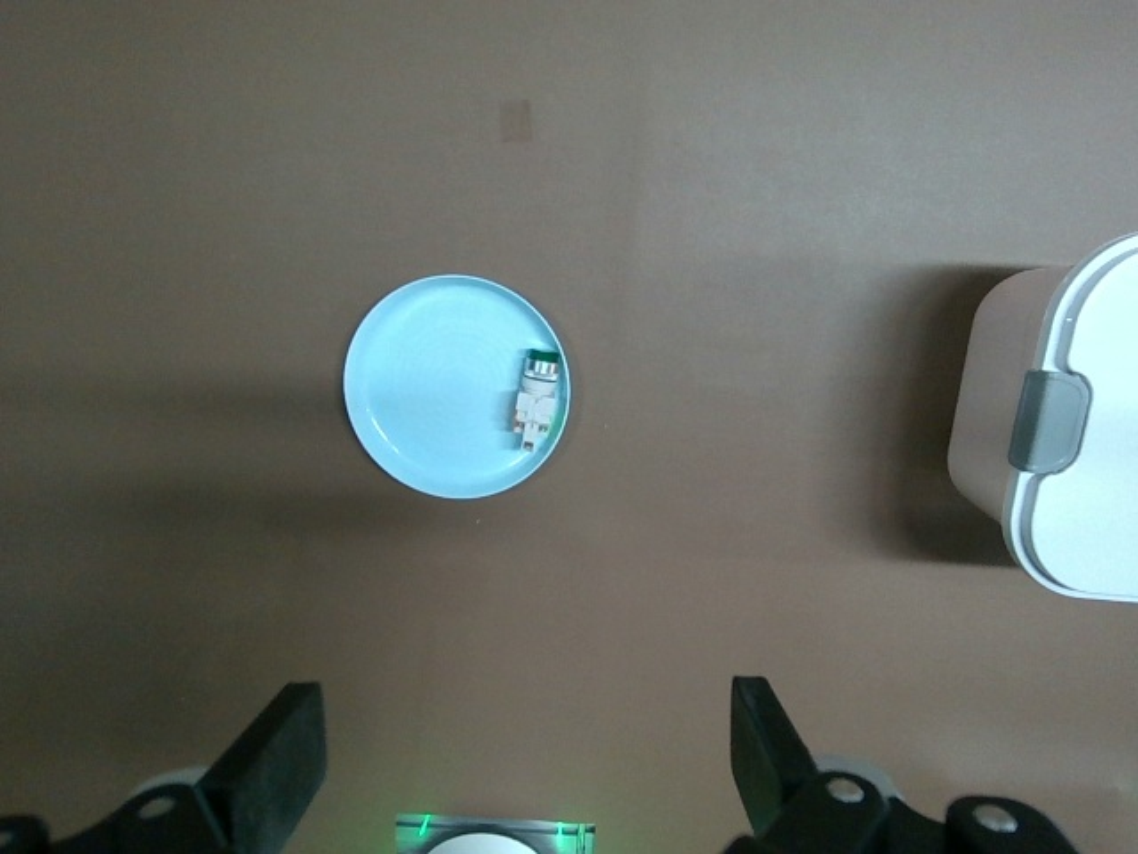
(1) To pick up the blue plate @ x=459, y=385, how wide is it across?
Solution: 19 centimeters wide.
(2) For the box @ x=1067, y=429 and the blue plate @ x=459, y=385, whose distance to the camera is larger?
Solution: The blue plate.
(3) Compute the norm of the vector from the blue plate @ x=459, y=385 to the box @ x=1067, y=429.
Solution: Roughly 43 centimeters.
